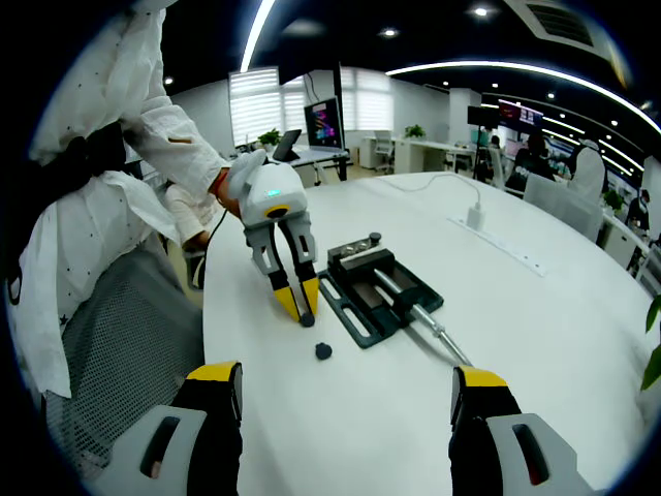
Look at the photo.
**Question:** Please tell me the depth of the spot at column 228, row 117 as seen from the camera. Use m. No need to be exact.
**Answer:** About 3.15 m

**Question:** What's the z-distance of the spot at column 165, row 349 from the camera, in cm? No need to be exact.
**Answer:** About 19 cm

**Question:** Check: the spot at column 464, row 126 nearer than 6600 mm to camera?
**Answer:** Yes

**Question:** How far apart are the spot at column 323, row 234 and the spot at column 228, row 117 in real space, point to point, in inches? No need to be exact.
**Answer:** About 172 in

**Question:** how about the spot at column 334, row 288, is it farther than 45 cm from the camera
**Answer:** No

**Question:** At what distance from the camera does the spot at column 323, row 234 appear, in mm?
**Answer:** About 461 mm

